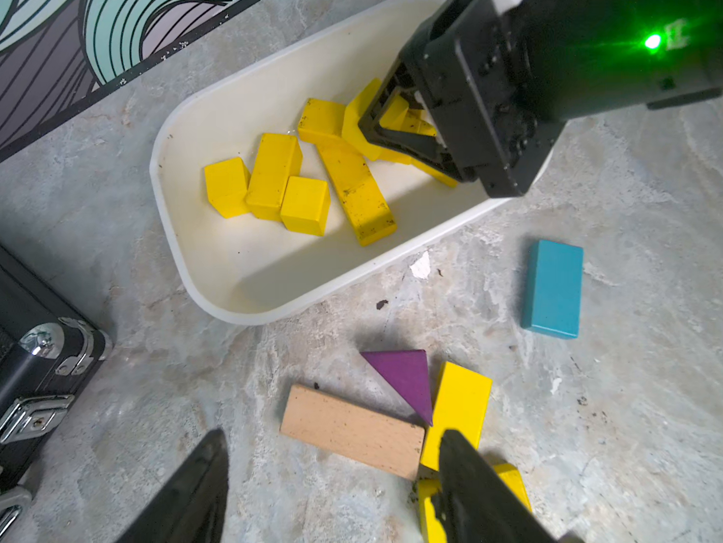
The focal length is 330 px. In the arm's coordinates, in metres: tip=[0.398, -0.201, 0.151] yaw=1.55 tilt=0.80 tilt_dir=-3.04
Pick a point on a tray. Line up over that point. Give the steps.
Tray: pixel (265, 270)
Going straight down, the gripper lands at: (357, 401)
Gap right in the image ≈ -0.070 m
Gap up in the image ≈ 0.088 m
Image right, in the arm's axes = (cos(yaw), sin(yaw)) = (cos(1.55), sin(1.55)) = (0.021, 1.000)
Image up, in the arm's axes = (-sin(yaw), cos(yaw)) = (-1.000, 0.021)
Move = gap right × image right + gap up × image up = -0.070 × (0.021, 1.000) + 0.088 × (-1.000, 0.021) = (-0.089, -0.068) m
Goal = tip + move = (0.398, -0.201) + (-0.089, -0.068) = (0.309, -0.269) m
Distance to move = √((-0.089)² + (-0.068)²) = 0.112 m
Lined up to begin with (within 0.02 m)? 0.112 ≥ 0.02, so no
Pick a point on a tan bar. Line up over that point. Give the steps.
Tan bar: pixel (350, 430)
Going straight down, the gripper lands at: (357, 401)
Gap right in the image ≈ -0.005 m
Gap up in the image ≈ -0.016 m
Image right, in the arm's axes = (cos(yaw), sin(yaw)) = (cos(1.55), sin(1.55)) = (0.021, 1.000)
Image up, in the arm's axes = (-sin(yaw), cos(yaw)) = (-1.000, 0.021)
Move = gap right × image right + gap up × image up = -0.005 × (0.021, 1.000) + (-0.016) × (-1.000, 0.021) = (0.016, -0.005) m
Goal = tip + move = (0.398, -0.201) + (0.016, -0.005) = (0.414, -0.206) m
Distance to move = √(0.016² + (-0.005)²) = 0.017 m
Lined up to begin with (within 0.02 m)? 0.017 < 0.02, so yes
